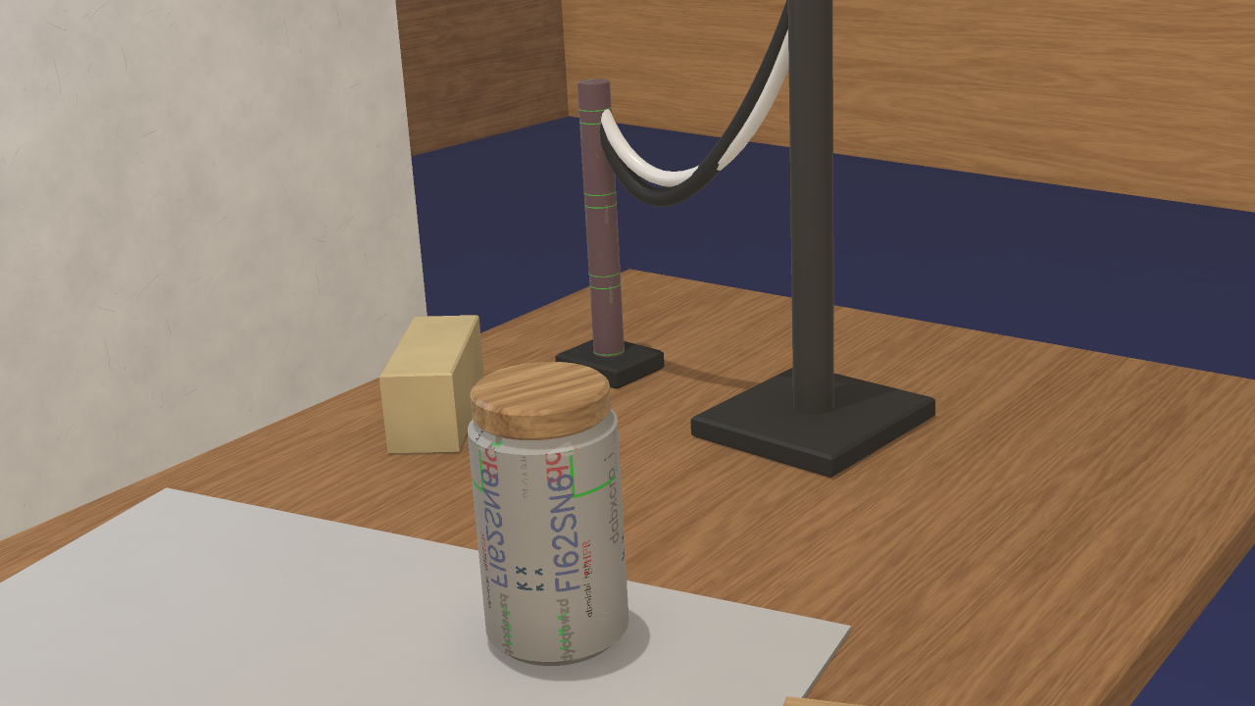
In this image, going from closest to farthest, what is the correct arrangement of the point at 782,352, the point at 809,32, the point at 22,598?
the point at 22,598
the point at 809,32
the point at 782,352

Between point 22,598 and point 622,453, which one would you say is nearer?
point 22,598

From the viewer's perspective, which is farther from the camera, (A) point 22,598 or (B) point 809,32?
(B) point 809,32

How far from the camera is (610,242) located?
1.069m

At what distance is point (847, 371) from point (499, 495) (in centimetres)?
44.6

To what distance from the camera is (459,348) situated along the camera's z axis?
39.70 inches

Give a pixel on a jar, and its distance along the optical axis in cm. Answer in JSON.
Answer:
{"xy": [548, 512], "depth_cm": 69.9}

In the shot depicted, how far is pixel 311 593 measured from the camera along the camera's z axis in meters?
0.813

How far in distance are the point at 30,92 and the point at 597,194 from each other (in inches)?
17.99

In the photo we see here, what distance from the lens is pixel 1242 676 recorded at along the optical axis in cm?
187.1

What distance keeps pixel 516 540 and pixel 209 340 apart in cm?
71.3

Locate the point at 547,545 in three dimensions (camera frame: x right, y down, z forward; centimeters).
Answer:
(-3.7, 8.9, 70.4)

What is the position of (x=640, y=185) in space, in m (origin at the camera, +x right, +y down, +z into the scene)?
(0.009, -0.114, 1.033)

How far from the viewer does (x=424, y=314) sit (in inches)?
60.91

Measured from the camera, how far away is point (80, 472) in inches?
49.45

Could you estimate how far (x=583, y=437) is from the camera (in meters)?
0.697

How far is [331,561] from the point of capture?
0.847 meters

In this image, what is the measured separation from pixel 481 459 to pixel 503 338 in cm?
49.3
